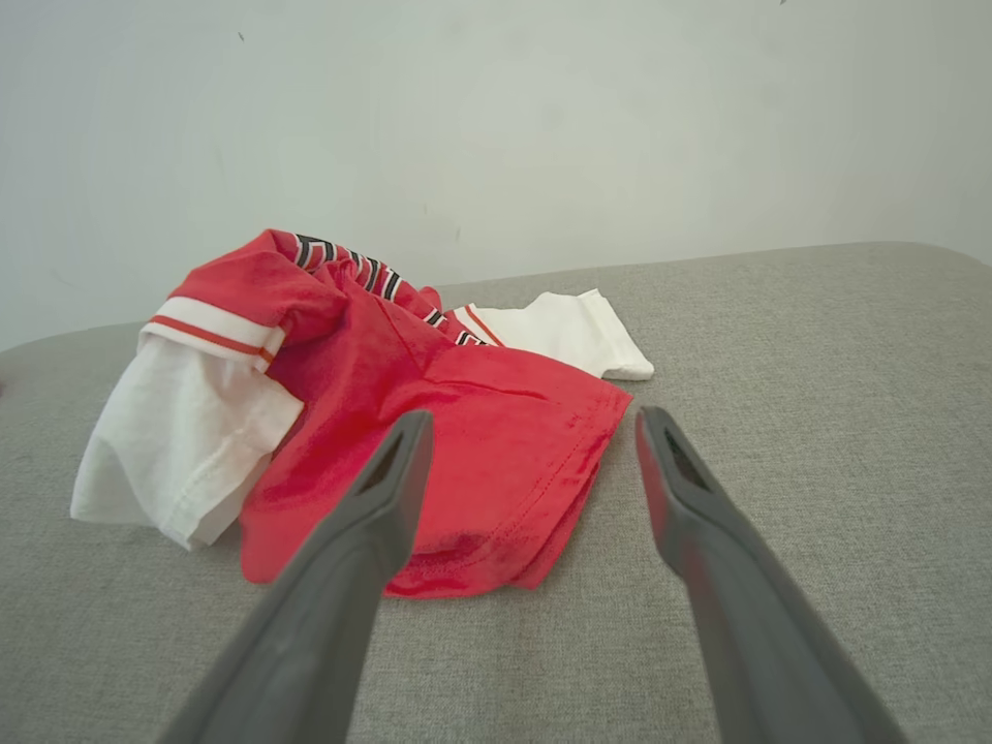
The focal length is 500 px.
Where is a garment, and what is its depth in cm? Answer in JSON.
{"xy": [296, 344], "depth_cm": 23.1}
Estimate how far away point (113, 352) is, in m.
0.443
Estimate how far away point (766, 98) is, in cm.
54.0
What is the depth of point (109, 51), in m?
0.538
